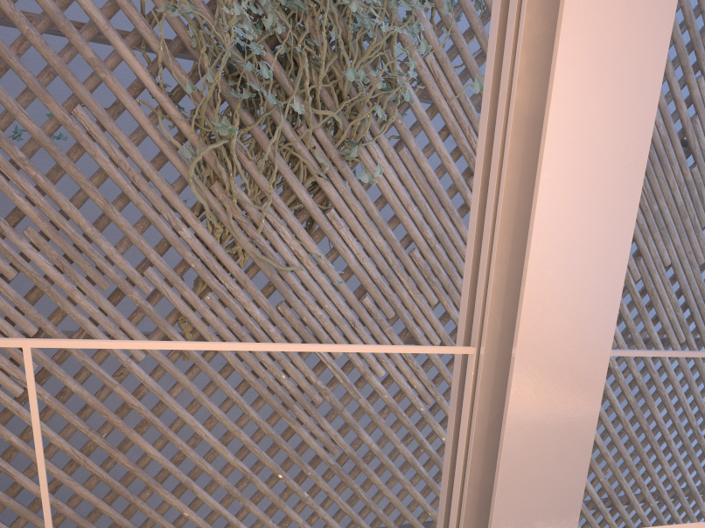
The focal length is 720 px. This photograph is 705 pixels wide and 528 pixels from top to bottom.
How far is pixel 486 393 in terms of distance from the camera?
1018 millimetres

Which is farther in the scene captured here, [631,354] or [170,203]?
[170,203]

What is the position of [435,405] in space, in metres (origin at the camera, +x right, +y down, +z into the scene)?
(0.32, 0.52, 2.85)

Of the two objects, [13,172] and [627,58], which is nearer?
[627,58]

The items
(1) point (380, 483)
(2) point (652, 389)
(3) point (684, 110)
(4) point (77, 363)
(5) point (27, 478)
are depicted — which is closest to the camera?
(5) point (27, 478)

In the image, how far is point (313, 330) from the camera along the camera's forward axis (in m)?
2.53

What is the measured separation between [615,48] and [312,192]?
5.53 feet

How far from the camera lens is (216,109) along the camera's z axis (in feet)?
7.55

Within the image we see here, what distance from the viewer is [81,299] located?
86.7 inches

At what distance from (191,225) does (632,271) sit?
1824 mm

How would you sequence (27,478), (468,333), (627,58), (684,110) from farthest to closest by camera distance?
(684,110)
(27,478)
(468,333)
(627,58)

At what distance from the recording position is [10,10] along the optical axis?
2.15 meters

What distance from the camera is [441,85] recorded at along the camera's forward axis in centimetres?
270

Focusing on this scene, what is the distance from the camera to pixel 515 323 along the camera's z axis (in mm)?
1028

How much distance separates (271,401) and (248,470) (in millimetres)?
250

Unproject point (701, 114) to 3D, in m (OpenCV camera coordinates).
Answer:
(1.37, -0.55, 3.24)

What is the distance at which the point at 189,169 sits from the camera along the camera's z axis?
234cm

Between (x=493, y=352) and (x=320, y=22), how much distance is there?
1692 mm

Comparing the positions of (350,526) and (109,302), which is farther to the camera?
(350,526)

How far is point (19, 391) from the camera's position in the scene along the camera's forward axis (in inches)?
83.6

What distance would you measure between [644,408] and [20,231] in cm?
292

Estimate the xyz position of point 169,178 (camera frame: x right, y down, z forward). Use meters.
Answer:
(-0.83, -0.35, 3.73)

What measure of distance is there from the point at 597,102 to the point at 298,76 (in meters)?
1.59
